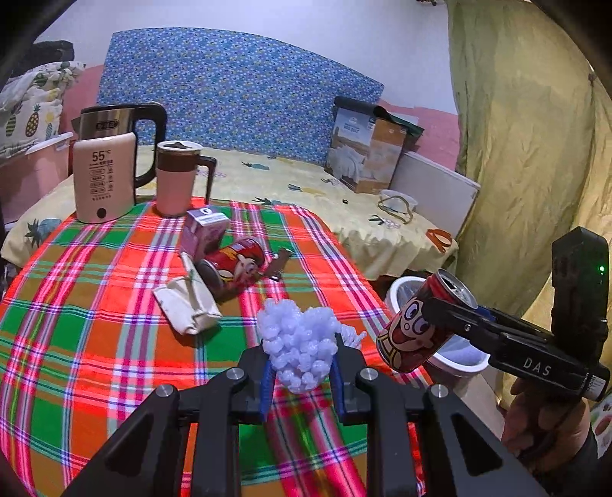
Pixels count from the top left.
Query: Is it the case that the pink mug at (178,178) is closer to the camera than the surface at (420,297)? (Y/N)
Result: N
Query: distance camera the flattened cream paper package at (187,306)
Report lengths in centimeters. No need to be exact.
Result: 22
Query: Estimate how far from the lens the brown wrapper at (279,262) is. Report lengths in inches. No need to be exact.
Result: 14
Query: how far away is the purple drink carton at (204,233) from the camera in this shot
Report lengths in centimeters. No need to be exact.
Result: 27
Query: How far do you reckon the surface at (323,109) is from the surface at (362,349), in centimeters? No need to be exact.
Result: 160
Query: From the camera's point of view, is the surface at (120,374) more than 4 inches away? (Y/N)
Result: Y
